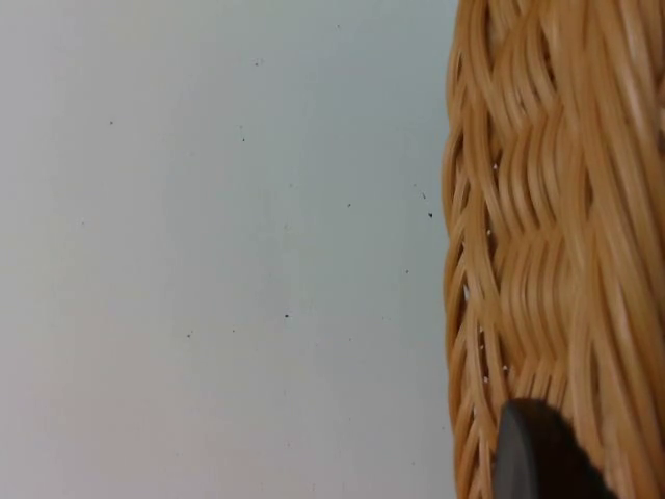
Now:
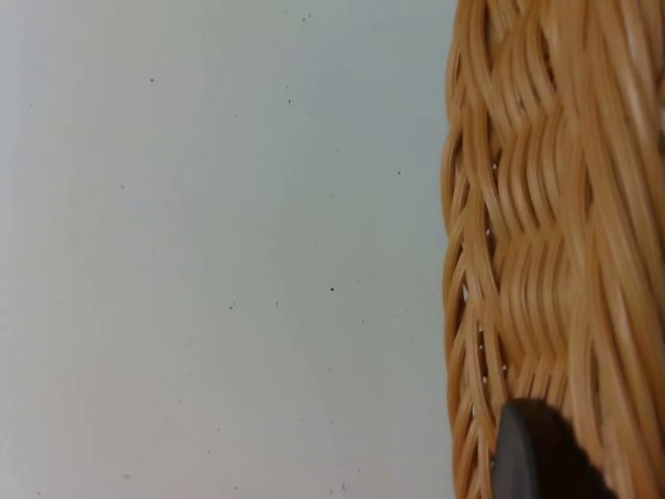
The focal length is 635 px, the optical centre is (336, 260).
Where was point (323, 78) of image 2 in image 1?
[277, 117]
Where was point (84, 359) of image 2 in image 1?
[46, 389]
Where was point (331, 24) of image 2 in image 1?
[284, 67]
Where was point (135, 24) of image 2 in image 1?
[96, 70]
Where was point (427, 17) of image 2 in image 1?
[375, 59]
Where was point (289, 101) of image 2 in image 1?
[244, 139]
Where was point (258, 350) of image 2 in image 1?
[216, 377]
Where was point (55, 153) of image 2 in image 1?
[18, 193]
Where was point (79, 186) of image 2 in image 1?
[41, 224]
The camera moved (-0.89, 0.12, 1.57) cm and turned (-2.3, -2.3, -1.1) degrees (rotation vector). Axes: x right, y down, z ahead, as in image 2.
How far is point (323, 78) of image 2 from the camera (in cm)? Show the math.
In image 1: (277, 117)
Lens distortion: small
Without the rotation = (277, 117) rotated by (2.3, 2.3, 1.1) degrees = (305, 90)
Shift in x = 305 - 323 = -18 px
Pixels from centre = 305 - 336 = -31 px
Depth = (focal length * move right - pixels from centre * move ahead) / shift = (635 * (-0.89) - (-31) * 1.57) / (-18) = (-565.15 - (-48.67)) / (-18) = -516.48 / (-18) = 28.7 cm
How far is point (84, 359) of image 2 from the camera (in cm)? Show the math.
In image 1: (46, 389)
Lens distortion: small
Without the rotation = (46, 389) rotated by (2.3, 2.3, 1.1) degrees = (76, 355)
Shift in x = 76 - 84 = -8 px, too small to triangulate
Depth ~ 23.7 cm
